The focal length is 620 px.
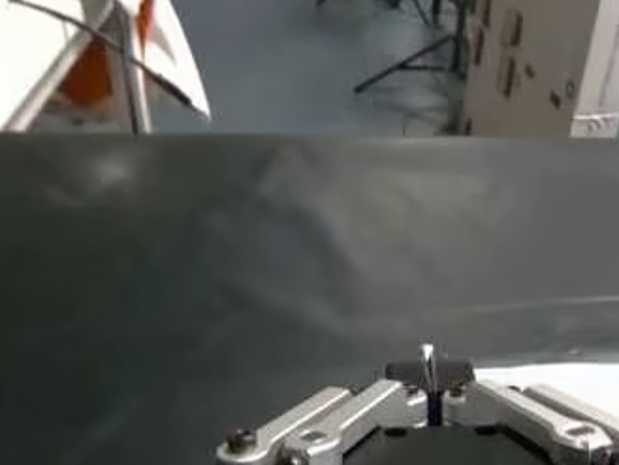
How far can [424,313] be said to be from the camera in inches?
11.64

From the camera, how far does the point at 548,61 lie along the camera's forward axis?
1.27 meters

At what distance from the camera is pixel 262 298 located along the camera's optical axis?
0.31 m

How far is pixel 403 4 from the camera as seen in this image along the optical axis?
3.08 metres

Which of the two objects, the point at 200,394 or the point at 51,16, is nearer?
the point at 200,394

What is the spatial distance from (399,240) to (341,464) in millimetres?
189

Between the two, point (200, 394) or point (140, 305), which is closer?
point (200, 394)

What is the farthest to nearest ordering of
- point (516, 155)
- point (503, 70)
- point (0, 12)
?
1. point (503, 70)
2. point (0, 12)
3. point (516, 155)

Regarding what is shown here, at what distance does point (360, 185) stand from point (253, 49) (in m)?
2.33

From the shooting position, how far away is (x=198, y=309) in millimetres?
301

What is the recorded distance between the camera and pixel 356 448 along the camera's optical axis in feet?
0.56

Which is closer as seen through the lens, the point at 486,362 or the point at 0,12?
the point at 486,362

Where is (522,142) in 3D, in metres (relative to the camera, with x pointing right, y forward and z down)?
(0.151, 0.419, -0.064)

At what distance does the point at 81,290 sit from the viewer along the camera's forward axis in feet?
1.02

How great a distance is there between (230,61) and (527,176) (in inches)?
88.19

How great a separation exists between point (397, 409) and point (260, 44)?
2.58 metres

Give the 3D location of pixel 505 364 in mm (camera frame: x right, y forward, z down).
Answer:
(88, 270, 59)

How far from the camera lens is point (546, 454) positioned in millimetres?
158

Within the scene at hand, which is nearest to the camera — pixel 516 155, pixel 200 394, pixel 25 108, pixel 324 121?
pixel 200 394

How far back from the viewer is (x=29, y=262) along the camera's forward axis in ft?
1.08

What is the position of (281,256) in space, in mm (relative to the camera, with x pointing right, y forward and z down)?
(-13, 329, 13)

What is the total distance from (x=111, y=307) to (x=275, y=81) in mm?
2127

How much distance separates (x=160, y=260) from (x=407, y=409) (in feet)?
0.56
